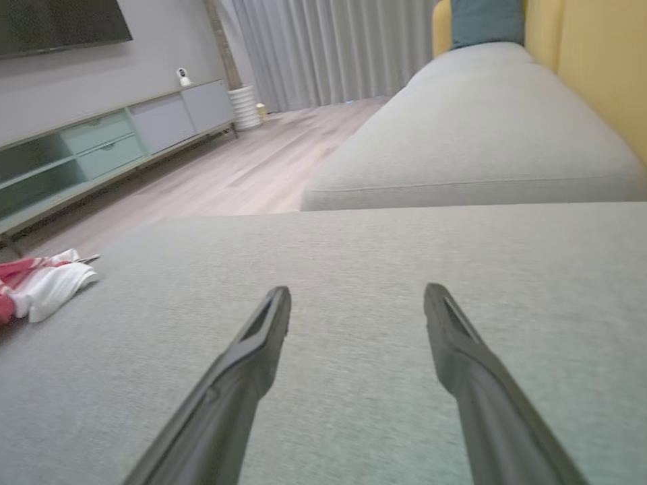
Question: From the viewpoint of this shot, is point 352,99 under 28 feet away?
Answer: Yes

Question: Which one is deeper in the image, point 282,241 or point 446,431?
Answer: Point 282,241 is deeper.

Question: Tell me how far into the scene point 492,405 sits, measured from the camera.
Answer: Roughly 0.2 feet from the viewpoint.

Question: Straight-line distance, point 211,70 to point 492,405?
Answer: I'd say 12.3 feet.

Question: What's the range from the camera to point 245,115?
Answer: Point 245,115 sits about 10.9 feet away.

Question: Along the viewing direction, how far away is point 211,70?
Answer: It's 10.8 feet away.

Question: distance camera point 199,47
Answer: About 10.3 feet from the camera.

